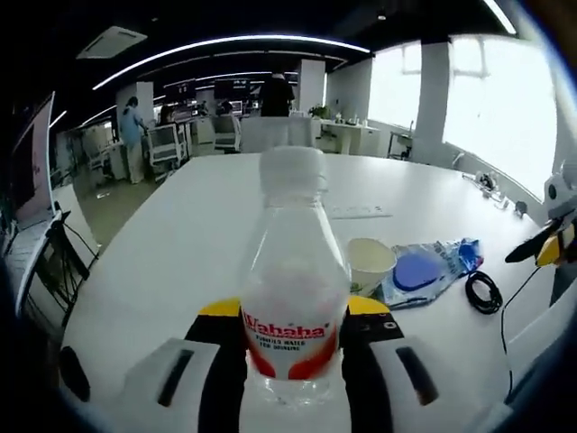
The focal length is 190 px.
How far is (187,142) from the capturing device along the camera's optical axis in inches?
117.39

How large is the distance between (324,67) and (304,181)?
20.848ft

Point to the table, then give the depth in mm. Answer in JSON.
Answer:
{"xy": [180, 234], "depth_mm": 361}

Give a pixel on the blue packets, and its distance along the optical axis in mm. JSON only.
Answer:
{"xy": [424, 269], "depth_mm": 283}

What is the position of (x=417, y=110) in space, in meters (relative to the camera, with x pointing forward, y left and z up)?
(2.239, -1.995, 1.672)

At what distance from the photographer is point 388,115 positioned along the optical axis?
124.82 inches

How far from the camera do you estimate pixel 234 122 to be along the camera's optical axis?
2.29 m

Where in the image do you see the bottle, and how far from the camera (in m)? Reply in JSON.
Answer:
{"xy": [293, 289], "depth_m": 0.068}

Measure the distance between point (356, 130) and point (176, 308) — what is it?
11.800ft

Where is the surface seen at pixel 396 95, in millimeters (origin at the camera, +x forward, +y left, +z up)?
(2771, -1992, 2323)

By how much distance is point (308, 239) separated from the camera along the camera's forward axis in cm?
7.5

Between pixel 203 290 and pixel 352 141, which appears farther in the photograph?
pixel 352 141

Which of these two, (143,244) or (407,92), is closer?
(143,244)

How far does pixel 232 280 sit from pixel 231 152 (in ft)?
8.56

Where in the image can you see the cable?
(483, 291)

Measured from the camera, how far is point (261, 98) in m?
2.30

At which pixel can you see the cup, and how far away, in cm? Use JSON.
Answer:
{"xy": [370, 262], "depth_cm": 23.9}

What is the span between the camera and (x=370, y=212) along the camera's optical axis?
473mm

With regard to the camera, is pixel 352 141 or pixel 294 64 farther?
pixel 294 64

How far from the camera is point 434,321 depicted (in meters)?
0.20

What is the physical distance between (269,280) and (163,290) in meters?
0.28

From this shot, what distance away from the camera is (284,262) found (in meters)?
0.07
